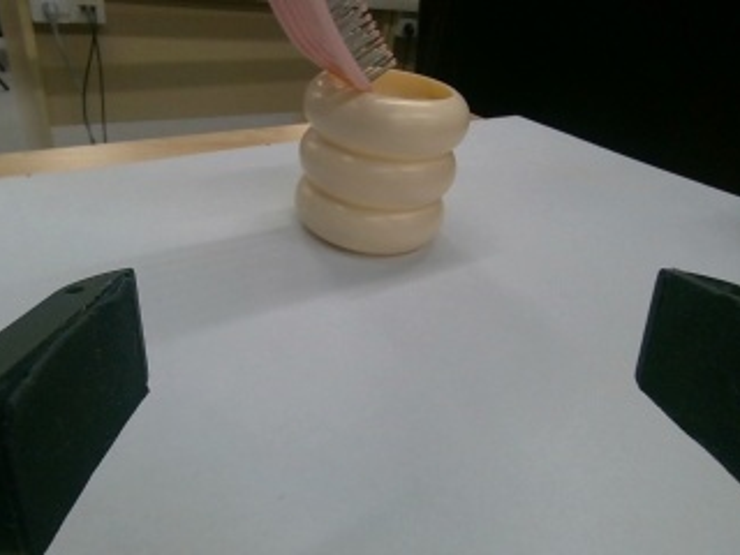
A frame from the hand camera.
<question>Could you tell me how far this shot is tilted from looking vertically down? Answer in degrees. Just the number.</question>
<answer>57</answer>
